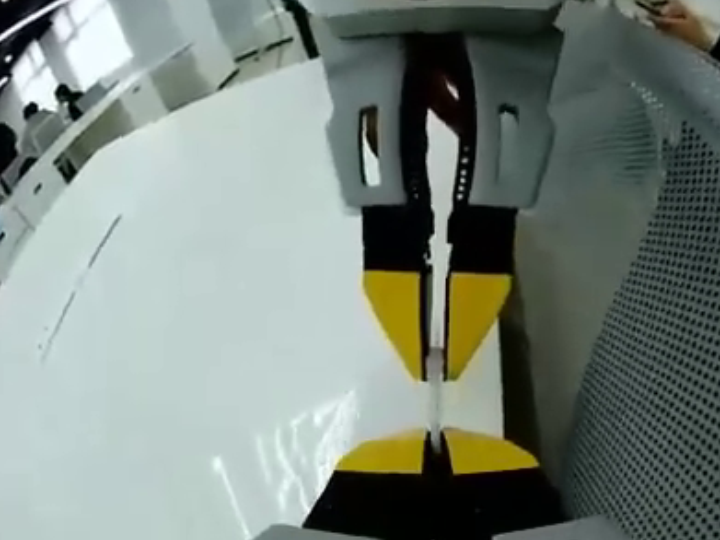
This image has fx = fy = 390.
- Could you estimate how far the spot at <150, 56> is from the camera? Roughly is fine.
- The spot at <150, 56> lies at roughly 365 cm from the camera.
- is the spot at <159, 363> nearer to camera compared to the spot at <166, 513>
Reply YES or NO.
- NO.
- Estimate the camera's range to the spot at <144, 187>. Roughly is fine.
- The scene depth at the spot at <144, 187> is 62 cm.
- Which of the spot at <354, 176> and the spot at <590, 306> is at the greater distance from the camera?
- Given the spot at <354, 176> and the spot at <590, 306>, the farther one from the lens is the spot at <590, 306>.
- what is distance of the spot at <286, 139> to the camera
Roughly is fine.
- From the viewpoint of this photo, the spot at <286, 139> is 52 cm away.
- Any idea how far the spot at <159, 363> is from the spot at <354, 176>? Roughly is fine.
- The estimated distance from the spot at <354, 176> to the spot at <159, 363> is 29 cm.
